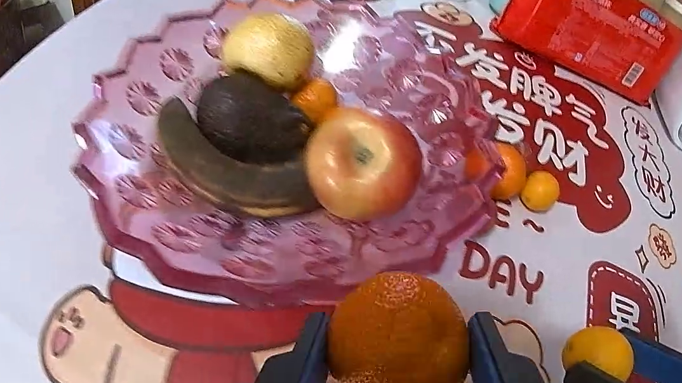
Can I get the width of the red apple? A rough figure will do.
66 millimetres
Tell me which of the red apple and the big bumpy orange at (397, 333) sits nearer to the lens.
The big bumpy orange
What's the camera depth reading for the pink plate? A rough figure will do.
214 millimetres
